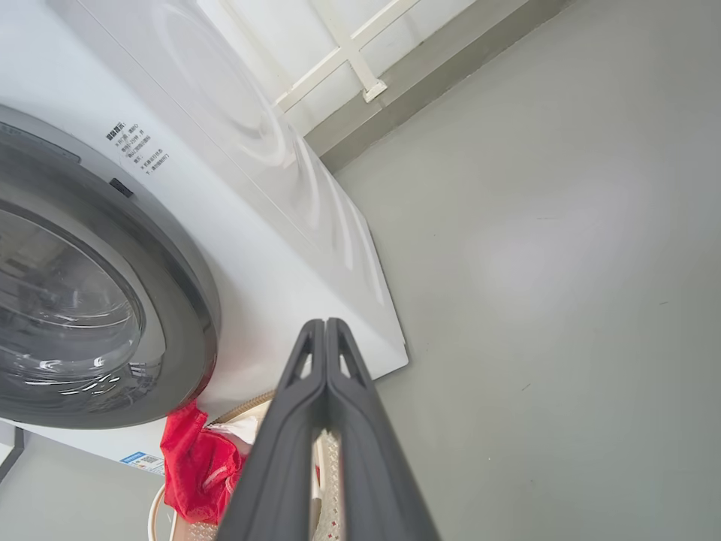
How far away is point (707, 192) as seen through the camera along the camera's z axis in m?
0.549

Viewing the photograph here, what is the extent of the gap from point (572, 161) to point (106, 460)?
1421 mm

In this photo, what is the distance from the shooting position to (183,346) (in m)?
0.422

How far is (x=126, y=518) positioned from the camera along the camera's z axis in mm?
772

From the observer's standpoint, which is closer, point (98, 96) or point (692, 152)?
point (98, 96)

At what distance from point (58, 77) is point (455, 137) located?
897mm

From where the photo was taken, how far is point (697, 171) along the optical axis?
0.578m

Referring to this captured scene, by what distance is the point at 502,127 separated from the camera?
3.010 ft

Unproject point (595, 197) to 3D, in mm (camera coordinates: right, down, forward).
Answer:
(378, -116, 649)

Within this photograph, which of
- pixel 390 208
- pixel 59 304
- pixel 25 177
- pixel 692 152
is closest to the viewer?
pixel 25 177

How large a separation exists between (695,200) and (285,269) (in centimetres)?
56.7

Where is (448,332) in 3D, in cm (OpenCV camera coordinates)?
(14.6, 10.6, 63.5)

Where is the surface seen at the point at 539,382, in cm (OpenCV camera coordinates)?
(23.5, 14.9, 50.5)

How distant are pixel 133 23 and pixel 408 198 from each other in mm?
691

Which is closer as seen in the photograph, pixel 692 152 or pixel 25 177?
pixel 25 177

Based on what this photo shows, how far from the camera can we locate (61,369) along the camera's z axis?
0.483m

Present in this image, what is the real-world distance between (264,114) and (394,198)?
0.450m

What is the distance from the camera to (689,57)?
72.9 cm

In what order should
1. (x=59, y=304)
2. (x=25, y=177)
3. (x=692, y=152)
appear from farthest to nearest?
1. (x=692, y=152)
2. (x=59, y=304)
3. (x=25, y=177)

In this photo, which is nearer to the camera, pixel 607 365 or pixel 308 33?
pixel 607 365

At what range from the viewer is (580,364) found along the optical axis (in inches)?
19.41

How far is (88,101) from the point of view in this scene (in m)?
0.291

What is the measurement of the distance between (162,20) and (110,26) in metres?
0.139
